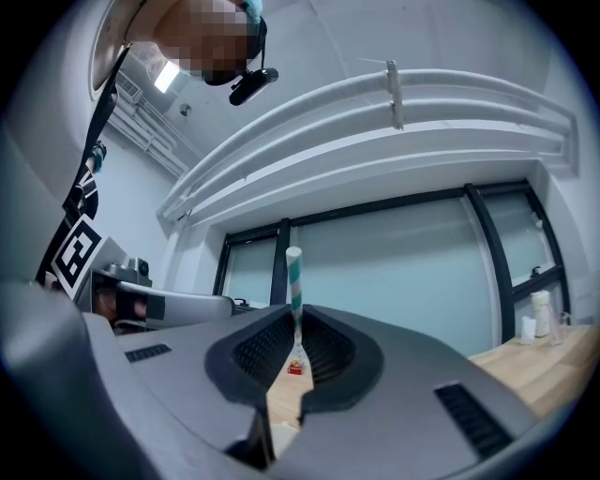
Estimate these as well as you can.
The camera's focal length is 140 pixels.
Input: How far off is point [358, 247] from whoever took this picture? Report lengths in cm. No need to be exact.
Output: Around 102 cm.
Input: What depth would a depth sensor at the camera report for point [338, 110]? Report lengths in cm. No need to be exact.
Output: Around 120 cm.
Input: the depth at point [199, 153]? Report lengths in cm. No need to be exact.
Output: Around 196 cm.
